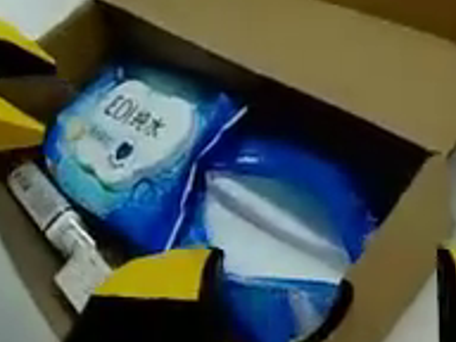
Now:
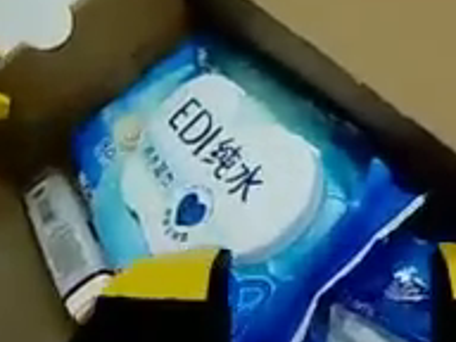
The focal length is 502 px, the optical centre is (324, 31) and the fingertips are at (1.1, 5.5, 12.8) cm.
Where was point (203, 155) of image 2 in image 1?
[128, 122]
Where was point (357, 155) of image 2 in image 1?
[212, 97]
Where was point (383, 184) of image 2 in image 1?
[225, 105]
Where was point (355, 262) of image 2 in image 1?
[212, 143]
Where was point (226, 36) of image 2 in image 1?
[138, 57]
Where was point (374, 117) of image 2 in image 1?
[219, 71]
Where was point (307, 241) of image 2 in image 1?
[188, 145]
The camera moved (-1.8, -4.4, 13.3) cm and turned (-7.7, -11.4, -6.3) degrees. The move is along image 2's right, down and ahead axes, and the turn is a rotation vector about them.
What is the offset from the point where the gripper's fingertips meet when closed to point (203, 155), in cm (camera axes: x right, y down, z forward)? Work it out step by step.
In image 1: (128, 122)
Lens distortion: significant, but it mostly cancels in the depth
Without the rotation = (128, 122) rotated by (7.7, 11.4, 6.3) degrees = (233, 35)
Disparity in y = 35 - 155 = -120 px
Pixels from centre = 35 - 31 = 4 px
Depth = (focal length * move down - pixels from centre * move ahead) / disparity = (502 * (-4.4) - 4 * 13.3) / (-120) = (-2208.8 - 53.2) / (-120) = -2262 / (-120) = 18.9 cm
Right of the camera: about -4.7 cm
Down from the camera: about 4.9 cm
Offset = (right, down, depth) - fingertips = (-4.7, 4.9, 18.9) - (1.1, 5.5, 12.8) = (-5.8, -0.6, 6.1) cm
Is that point where the fingertips would close? no
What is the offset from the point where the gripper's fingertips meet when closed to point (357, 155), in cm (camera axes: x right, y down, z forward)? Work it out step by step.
In image 1: (212, 97)
Lens distortion: small
Without the rotation = (212, 97) rotated by (7.7, 11.4, 6.3) degrees = (311, 21)
Disparity in y = 21 - 155 = -134 px
Pixels from centre = 21 - 31 = -10 px
Depth = (focal length * move down - pixels from centre * move ahead) / disparity = (502 * (-4.4) - (-10) * 13.3) / (-134) = (-2208.8 - (-133)) / (-134) = -2075.8 / (-134) = 15.5 cm
Right of the camera = (x - centre x) * depth / focal length = (357 - 324) * 15.5 / 502 = 1.0 cm
Down from the camera = (y - centre y) * depth / focal length = (155 - 31) * 15.5 / 502 = 3.8 cm
Offset = (right, down, depth) - fingertips = (1.0, 3.8, 15.5) - (1.1, 5.5, 12.8) = (-0.1, -1.7, 2.7) cm
Is that point where the fingertips would close? no
